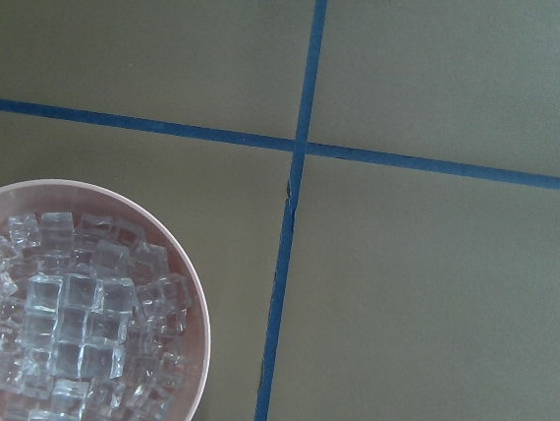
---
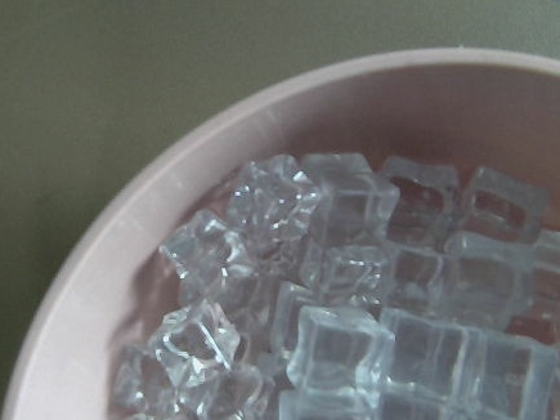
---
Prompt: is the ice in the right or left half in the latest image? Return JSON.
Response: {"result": "right"}

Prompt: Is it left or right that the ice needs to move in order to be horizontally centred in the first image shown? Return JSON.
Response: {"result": "right"}

